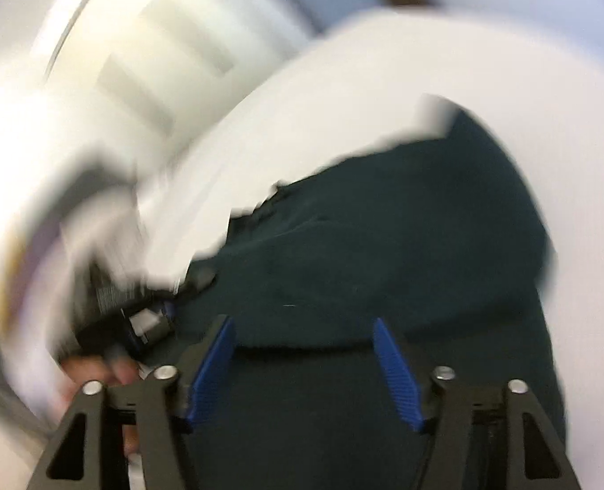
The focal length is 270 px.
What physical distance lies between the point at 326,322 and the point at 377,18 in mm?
981

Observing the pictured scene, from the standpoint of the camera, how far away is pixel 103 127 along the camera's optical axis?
1.946 metres

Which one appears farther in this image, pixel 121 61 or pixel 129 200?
pixel 121 61

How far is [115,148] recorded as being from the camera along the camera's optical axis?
6.596 feet

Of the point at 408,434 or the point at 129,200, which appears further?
the point at 129,200

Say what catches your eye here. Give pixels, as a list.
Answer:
- sweater [414,229]

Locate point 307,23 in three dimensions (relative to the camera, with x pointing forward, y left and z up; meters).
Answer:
(1.946, -0.048, 2.083)

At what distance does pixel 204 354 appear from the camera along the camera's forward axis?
85mm

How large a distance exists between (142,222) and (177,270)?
2.306ft

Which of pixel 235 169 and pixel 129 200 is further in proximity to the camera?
pixel 129 200

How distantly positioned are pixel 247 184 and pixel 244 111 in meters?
0.694

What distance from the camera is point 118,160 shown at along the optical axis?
201.5cm

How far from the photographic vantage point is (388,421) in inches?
5.09

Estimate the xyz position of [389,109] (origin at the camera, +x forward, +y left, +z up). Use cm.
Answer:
(32.3, -11.8, 18.2)

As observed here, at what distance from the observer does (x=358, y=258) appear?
0.193m

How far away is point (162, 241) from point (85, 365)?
0.717m

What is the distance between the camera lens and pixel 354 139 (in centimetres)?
34.3

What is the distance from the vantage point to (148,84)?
1837 millimetres
